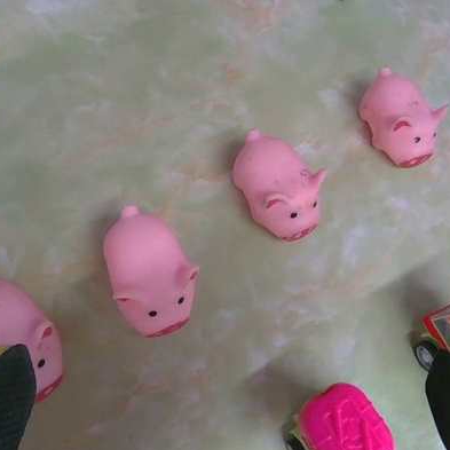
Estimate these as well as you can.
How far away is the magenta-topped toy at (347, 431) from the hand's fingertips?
Approximately 77mm.

